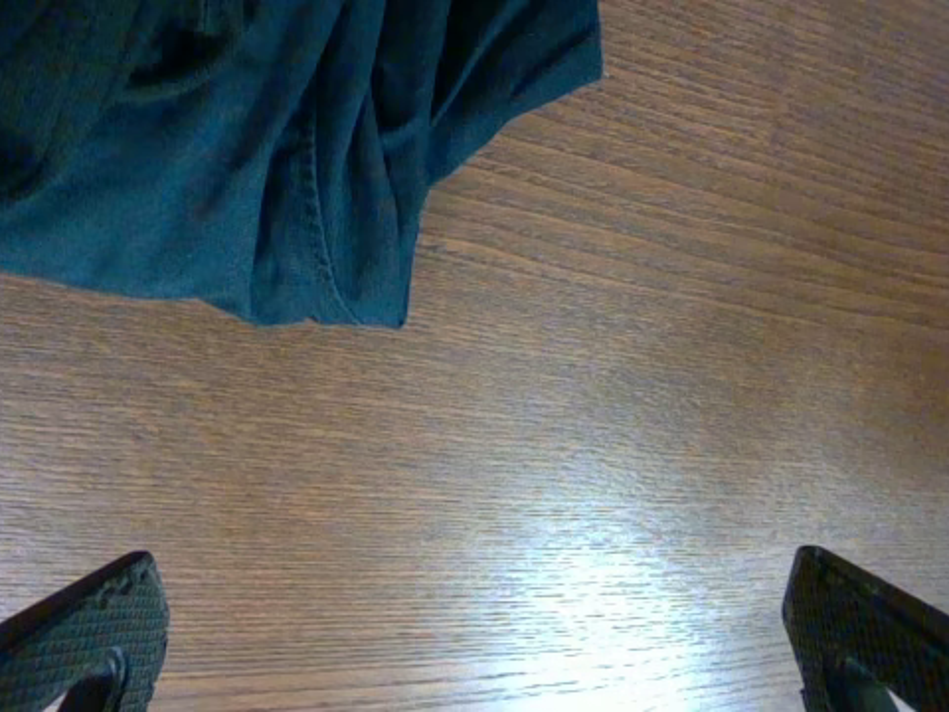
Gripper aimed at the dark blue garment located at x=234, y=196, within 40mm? nope
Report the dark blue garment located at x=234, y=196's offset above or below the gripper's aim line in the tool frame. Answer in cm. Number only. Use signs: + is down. -4.5
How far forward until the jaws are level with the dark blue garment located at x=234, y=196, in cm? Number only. 5.9
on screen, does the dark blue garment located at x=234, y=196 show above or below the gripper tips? above
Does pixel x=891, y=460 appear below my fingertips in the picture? nope
